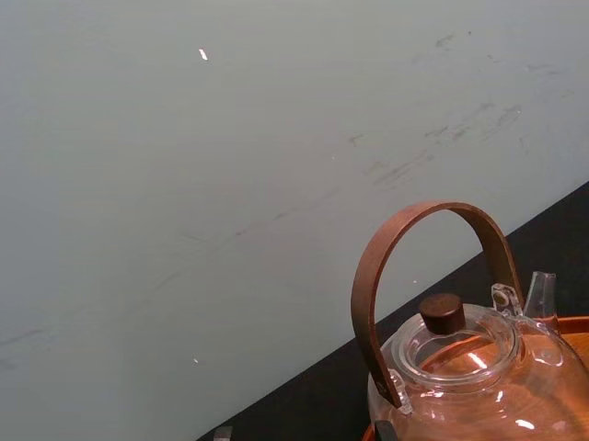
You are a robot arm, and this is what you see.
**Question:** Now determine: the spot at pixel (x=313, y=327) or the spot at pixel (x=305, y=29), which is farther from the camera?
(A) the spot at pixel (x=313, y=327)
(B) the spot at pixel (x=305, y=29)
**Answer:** A

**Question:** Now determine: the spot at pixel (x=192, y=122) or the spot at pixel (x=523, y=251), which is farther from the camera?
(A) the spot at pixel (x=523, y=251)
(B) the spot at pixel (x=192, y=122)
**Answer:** A

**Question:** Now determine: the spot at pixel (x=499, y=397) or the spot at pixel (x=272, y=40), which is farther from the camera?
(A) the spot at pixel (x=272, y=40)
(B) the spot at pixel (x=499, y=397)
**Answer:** A

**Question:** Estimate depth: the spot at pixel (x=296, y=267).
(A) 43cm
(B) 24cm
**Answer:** A

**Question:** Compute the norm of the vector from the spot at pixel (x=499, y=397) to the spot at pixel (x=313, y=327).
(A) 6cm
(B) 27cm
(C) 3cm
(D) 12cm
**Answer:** B

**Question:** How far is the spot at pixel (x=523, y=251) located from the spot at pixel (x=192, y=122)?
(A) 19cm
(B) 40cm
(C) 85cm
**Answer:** B

